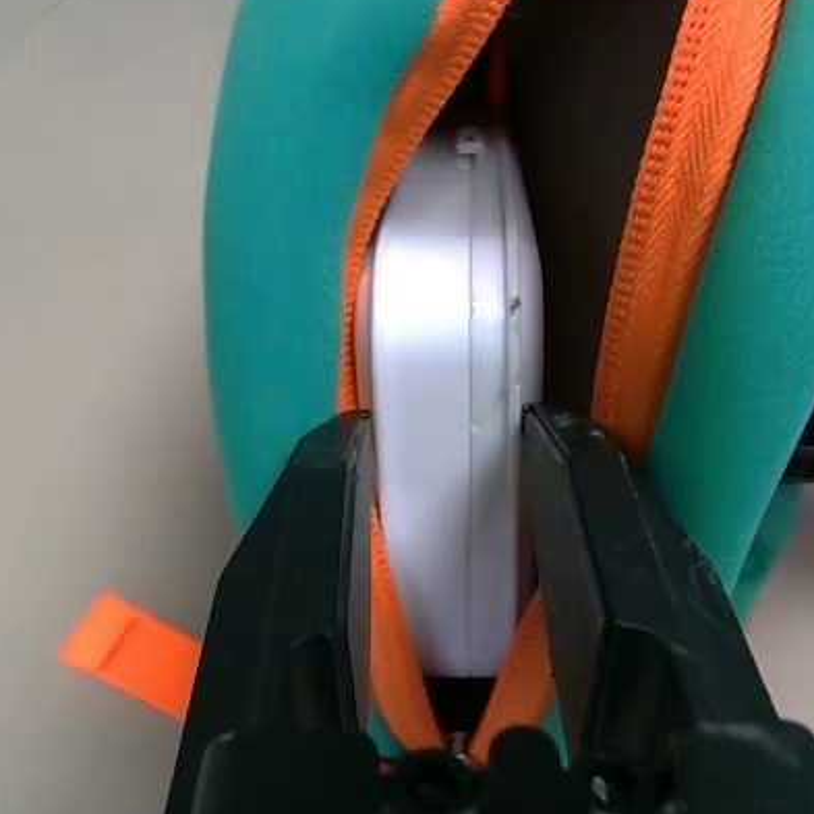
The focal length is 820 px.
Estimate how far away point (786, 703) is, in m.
0.28
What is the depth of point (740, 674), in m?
0.07
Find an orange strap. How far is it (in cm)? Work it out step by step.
Position in the image: (121, 645)
Endpoints: (122, 688), (156, 620)
Size in the image = √((156 - 122)² + (688 - 620)²) = 76 px
Real size ≈ 2.4 cm
Depth = focal length · real size / size in the image = 820 · 2.4 / 76 = 25.9 cm
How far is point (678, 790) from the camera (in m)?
0.06
